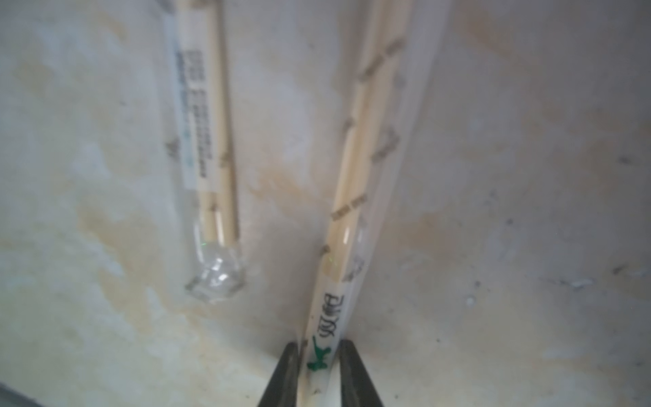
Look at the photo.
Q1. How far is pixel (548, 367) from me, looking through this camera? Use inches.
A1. 3.8 in

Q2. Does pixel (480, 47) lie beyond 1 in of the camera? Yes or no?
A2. yes

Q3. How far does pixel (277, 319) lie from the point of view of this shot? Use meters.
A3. 0.086 m

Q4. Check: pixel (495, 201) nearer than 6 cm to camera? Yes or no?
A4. no

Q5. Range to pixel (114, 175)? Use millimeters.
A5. 69 mm

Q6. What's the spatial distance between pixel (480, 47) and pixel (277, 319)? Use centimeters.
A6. 10.1 cm

